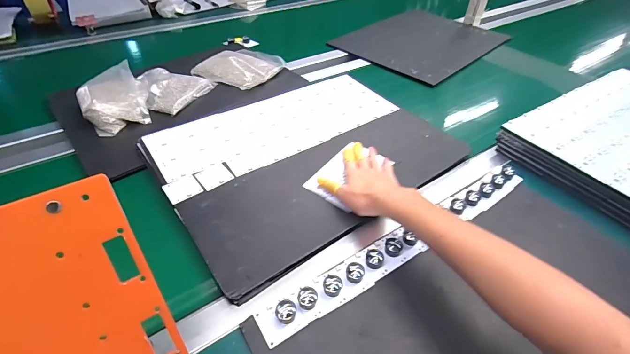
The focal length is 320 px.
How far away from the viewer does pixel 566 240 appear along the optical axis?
0.452 m

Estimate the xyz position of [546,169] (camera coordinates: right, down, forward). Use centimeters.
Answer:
(38.5, -1.3, 53.5)

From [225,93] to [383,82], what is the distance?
0.397m

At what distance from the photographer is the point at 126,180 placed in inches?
20.39

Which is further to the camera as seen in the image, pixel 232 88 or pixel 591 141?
pixel 232 88

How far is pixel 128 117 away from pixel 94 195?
47.5 cm

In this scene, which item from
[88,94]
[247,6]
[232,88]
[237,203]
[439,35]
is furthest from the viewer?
[247,6]

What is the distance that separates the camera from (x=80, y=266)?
203mm

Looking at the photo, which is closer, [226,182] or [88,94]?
[226,182]

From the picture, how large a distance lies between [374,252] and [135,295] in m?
0.275

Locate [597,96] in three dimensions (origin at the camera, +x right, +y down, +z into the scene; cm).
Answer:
(57.2, -16.2, 65.1)

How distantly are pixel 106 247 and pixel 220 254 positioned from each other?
0.671 ft

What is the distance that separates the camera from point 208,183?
0.499 m

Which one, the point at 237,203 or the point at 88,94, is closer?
the point at 237,203

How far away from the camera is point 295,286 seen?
0.394 m

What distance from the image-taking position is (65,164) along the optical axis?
543mm

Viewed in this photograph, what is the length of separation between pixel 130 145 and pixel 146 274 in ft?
1.453

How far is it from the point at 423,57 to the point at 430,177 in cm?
48.7

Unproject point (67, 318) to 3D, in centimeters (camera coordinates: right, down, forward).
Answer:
(-15.6, 8.9, 20.2)

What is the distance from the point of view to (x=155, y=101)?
658 mm

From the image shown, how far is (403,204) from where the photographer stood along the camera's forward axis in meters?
0.387

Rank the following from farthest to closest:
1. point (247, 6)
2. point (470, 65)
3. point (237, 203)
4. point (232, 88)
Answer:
point (247, 6) → point (470, 65) → point (232, 88) → point (237, 203)

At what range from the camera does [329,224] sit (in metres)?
0.461
